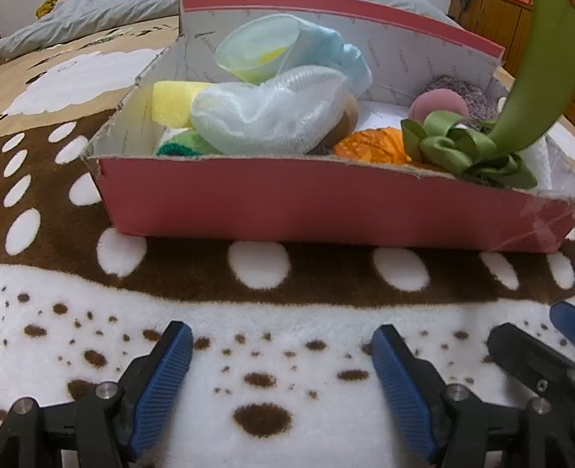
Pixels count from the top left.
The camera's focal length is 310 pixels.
As for pixel (341, 237) and pixel (147, 182), the farther away is pixel (341, 237).
The straight-line distance between pixel (458, 286) and pixel (188, 56) is 25 centimeters.
Seen from the camera, pixel (470, 9) lies at a depth of 142 centimeters.
As for pixel (131, 275) and pixel (188, 56), the farther away is pixel (188, 56).
The distance separating pixel (470, 9) and pixel (341, 237) is roughly 233 centimeters.
The depth of pixel (458, 286) is 13 centimeters.
Along the camera's viewing axis, pixel (74, 261) is 12 centimeters out.
Measured in 3D, the distance from pixel (147, 182) to pixel (74, 261) is 5 centimeters.
